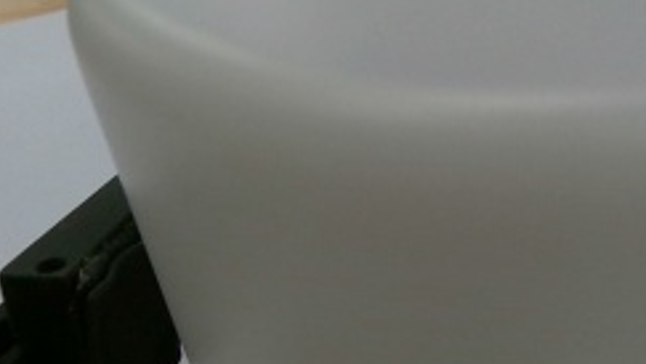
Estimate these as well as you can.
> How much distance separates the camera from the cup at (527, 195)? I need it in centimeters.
approximately 4.2 cm
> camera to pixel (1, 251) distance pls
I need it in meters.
approximately 0.229 m
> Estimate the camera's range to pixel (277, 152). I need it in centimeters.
approximately 4.7 cm
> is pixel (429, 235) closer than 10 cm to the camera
yes
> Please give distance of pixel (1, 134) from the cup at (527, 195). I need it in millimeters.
approximately 289 mm
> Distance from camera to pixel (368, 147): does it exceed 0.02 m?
yes
